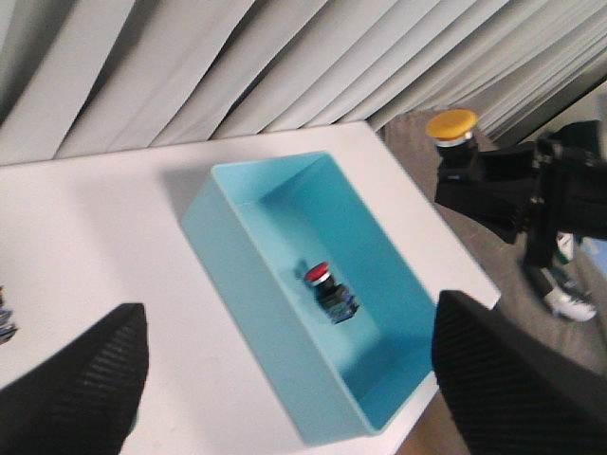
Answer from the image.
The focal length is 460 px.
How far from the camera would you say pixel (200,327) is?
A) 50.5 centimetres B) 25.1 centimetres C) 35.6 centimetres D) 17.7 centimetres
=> A)
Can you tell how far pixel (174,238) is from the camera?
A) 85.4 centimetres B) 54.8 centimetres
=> B)
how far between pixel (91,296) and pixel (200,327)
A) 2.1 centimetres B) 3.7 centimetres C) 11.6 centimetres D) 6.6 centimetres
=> C)
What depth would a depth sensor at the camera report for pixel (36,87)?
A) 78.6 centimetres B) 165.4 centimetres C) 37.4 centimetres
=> C)
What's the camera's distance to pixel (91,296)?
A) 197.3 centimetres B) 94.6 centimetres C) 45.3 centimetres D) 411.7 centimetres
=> C)
